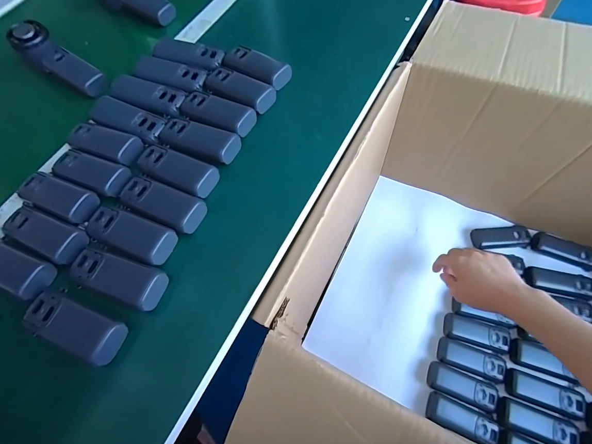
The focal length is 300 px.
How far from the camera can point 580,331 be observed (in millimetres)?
307

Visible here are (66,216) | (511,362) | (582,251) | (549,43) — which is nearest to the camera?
(66,216)

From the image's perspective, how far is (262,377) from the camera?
282 mm

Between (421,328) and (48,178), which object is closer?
(48,178)

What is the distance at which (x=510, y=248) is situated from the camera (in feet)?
1.847

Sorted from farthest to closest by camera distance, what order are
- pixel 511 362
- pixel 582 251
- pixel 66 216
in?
pixel 582 251 → pixel 511 362 → pixel 66 216

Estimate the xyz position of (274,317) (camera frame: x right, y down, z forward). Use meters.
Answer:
(-0.022, 0.094, 0.290)

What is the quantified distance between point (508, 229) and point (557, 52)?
302 mm

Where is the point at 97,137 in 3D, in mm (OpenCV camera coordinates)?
(-253, -108, 376)

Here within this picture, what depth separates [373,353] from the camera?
1.664ft

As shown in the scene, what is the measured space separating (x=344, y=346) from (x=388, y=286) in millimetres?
135

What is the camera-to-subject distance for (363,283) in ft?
1.820

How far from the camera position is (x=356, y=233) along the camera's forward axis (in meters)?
0.608

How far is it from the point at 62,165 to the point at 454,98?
0.535 metres

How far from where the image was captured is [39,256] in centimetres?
30.8

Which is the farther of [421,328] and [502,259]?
[421,328]

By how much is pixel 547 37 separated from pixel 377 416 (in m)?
0.551

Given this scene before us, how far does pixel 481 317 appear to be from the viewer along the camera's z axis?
20.08 inches

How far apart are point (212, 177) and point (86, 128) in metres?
0.193

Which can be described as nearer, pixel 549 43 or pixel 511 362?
pixel 549 43

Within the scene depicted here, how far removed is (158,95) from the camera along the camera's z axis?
402 millimetres

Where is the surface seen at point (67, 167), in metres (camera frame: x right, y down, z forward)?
(-0.285, -0.068, 0.369)

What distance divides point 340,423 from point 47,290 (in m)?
0.316
